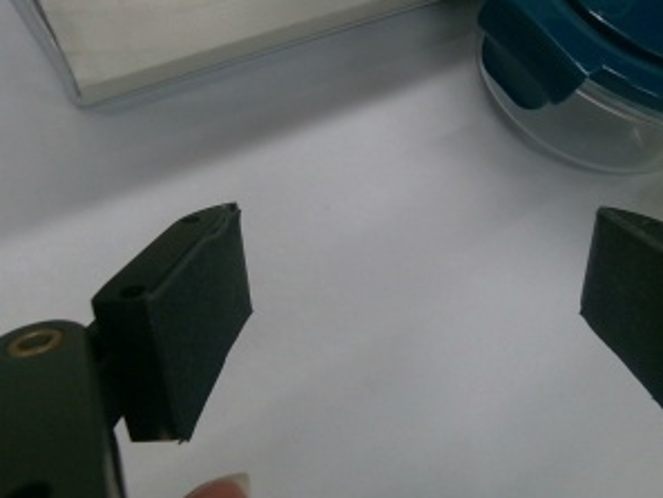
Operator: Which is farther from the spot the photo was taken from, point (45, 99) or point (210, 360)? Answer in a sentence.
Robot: The farther one is point (45, 99).
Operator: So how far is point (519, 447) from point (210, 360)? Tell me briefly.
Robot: approx 5.1 inches
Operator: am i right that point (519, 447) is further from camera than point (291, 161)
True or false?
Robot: false
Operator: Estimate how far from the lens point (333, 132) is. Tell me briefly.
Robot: Somewhere near 8.7 inches.
